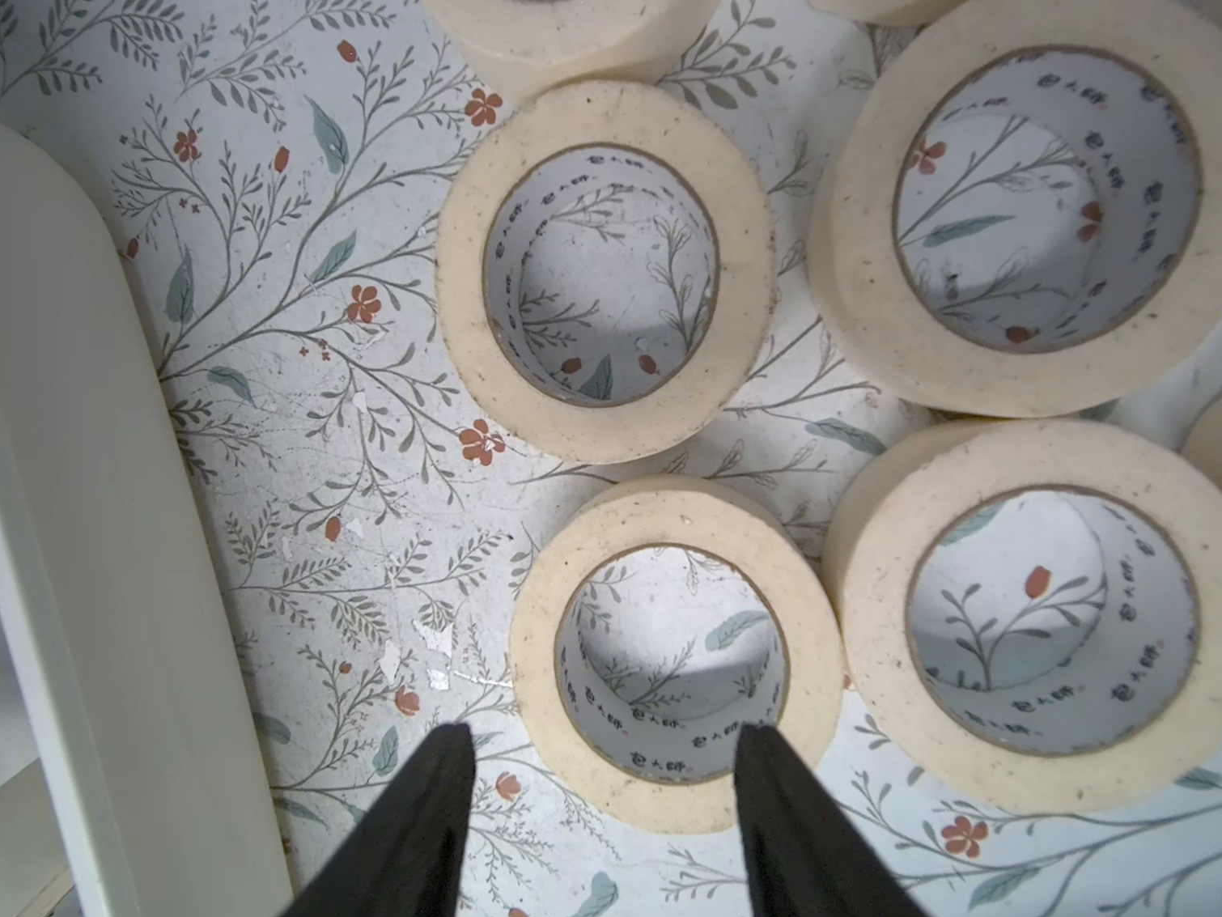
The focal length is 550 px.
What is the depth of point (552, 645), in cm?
19.8
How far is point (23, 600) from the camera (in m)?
0.162
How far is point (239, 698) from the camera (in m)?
0.247
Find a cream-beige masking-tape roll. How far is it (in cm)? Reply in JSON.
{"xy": [672, 637], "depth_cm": 22.8}
